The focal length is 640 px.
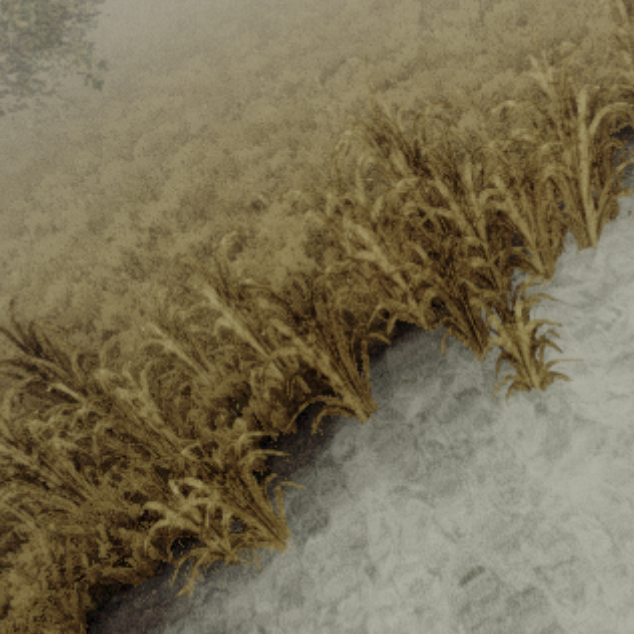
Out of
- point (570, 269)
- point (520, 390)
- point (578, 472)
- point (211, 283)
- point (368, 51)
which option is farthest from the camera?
point (368, 51)

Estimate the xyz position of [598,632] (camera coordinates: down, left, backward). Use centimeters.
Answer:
(178, -165, -388)

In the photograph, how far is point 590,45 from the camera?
738cm

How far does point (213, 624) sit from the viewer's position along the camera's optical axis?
202 inches

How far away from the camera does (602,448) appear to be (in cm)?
449

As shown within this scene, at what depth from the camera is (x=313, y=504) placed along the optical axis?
5.36 m

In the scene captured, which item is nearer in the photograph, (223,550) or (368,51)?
(223,550)

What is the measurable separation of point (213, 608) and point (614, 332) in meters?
3.57

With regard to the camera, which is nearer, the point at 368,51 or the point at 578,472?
the point at 578,472

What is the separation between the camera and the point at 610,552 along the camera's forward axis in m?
4.10

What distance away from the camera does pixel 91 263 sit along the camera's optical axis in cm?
994

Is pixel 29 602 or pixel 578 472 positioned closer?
pixel 578 472

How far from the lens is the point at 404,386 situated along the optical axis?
18.6 ft

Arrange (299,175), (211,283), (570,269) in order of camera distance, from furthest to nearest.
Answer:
1. (299,175)
2. (570,269)
3. (211,283)

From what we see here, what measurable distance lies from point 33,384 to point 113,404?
1076 mm

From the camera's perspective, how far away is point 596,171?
480 centimetres

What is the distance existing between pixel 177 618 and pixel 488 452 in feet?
8.05

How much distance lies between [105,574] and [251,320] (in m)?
2.02

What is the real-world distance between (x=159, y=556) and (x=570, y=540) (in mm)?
2918

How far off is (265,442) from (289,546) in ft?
3.26

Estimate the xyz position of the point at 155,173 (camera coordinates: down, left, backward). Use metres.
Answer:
(-2.50, 2.66, -11.30)

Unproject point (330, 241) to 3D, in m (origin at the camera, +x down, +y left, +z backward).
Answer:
(-0.92, -0.18, -7.71)

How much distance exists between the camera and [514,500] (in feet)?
15.0
